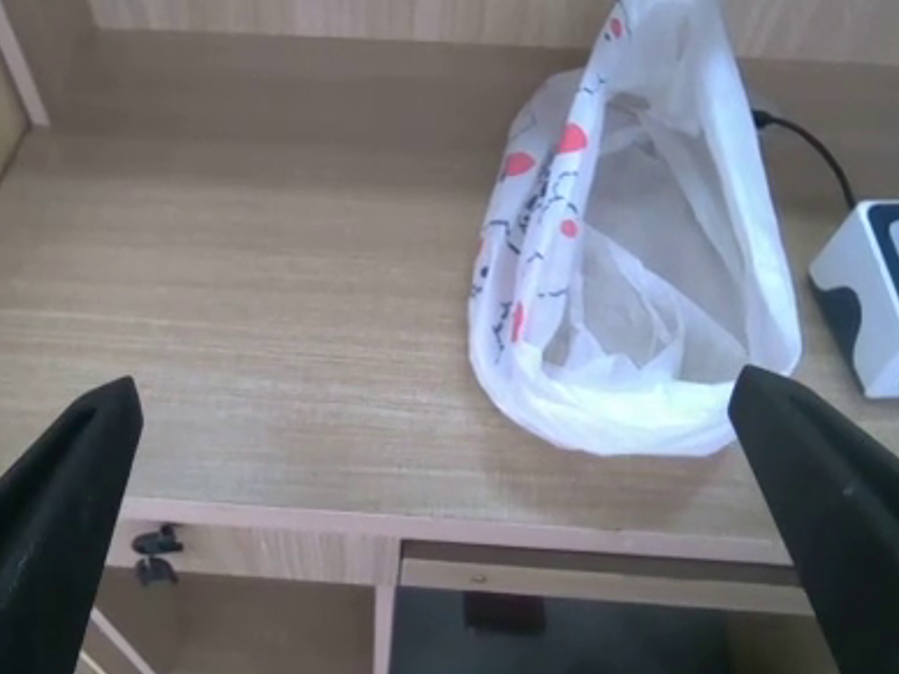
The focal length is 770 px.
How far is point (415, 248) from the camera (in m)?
0.54
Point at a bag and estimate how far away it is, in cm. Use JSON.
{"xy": [631, 292], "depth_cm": 50.7}
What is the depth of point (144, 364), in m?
0.48
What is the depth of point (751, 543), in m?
0.43
